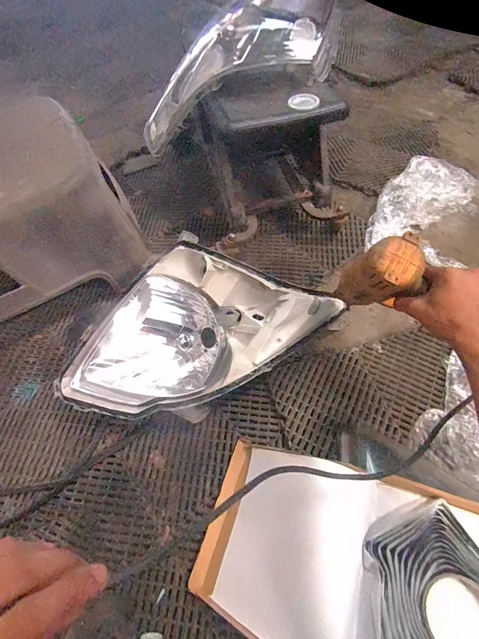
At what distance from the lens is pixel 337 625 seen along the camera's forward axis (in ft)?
1.249

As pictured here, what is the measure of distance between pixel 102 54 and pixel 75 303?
46.49 inches

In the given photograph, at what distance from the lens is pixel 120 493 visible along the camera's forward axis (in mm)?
590

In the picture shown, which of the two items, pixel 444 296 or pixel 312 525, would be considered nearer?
pixel 444 296

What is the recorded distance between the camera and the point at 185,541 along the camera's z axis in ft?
1.814

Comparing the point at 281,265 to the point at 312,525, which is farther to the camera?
the point at 281,265

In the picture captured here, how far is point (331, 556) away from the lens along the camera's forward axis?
41.6 cm

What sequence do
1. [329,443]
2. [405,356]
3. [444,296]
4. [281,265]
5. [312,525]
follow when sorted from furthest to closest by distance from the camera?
[281,265], [405,356], [329,443], [312,525], [444,296]

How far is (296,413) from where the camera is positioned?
62.5 cm

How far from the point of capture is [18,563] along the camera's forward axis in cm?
16.9

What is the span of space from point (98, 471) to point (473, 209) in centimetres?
106.4

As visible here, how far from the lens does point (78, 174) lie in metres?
0.556

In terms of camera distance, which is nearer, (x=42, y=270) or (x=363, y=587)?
(x=363, y=587)

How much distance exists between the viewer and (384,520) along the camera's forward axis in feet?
1.428

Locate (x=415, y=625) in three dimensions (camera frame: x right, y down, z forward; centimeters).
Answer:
(19.5, 33.8, 37.3)

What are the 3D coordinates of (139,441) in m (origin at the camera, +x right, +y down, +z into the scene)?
(-0.192, 0.234, 0.625)

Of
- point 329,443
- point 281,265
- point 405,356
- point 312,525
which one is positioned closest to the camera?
point 312,525

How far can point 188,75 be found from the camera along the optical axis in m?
0.599

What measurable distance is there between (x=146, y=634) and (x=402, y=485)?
432mm

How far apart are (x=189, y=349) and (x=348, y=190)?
62.9cm

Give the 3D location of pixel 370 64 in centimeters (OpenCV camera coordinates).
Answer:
(46.5, -90.3, 111.6)

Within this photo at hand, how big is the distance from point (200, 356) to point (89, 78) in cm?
133.7

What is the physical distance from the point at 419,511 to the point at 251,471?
250 millimetres
